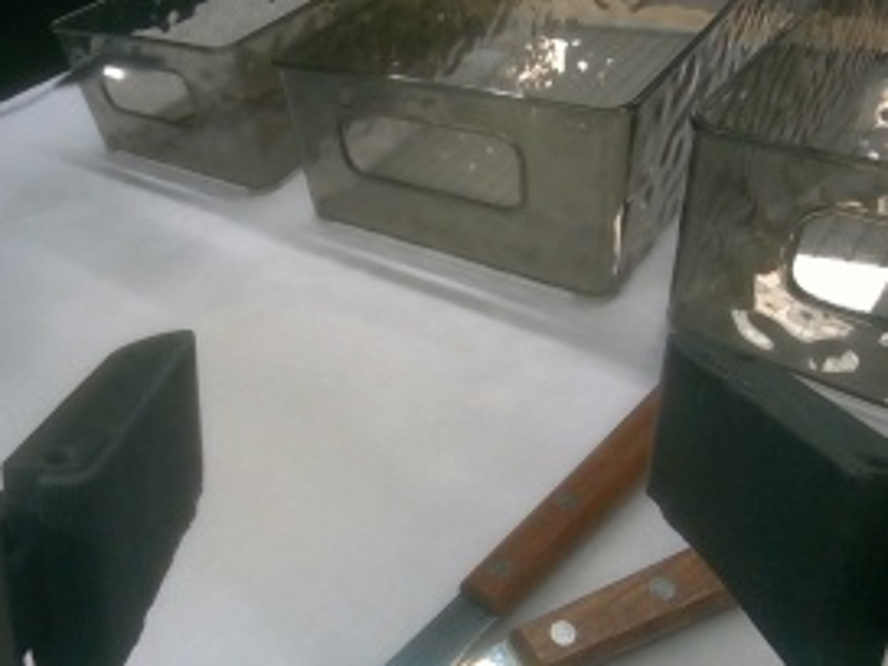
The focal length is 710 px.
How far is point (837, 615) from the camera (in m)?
0.069
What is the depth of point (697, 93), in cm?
25.5
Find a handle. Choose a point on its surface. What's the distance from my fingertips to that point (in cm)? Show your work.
Where the fingertips would meet: at (417, 367), depth ≈ 11.2 cm
Handle: at (595, 488), depth ≈ 19.2 cm
Ahead = object depth − fingertip depth = 19.2 − 11.2 = 8.0 cm
Right of the fingertips ≈ 5.5 cm
Down from the fingertips ≈ 3.7 cm
Straight-line distance = √(ahead² + right² + down²) = √(8.0² + 5.5² + 3.7²) = 10.4 cm
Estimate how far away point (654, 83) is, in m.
0.223
